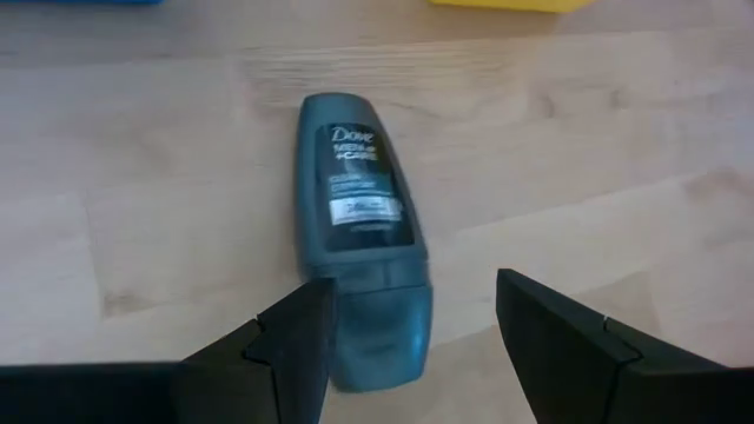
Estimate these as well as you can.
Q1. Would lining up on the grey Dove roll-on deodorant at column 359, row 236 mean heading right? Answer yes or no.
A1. no

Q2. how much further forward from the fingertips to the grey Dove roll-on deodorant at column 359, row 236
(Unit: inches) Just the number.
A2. 0.8

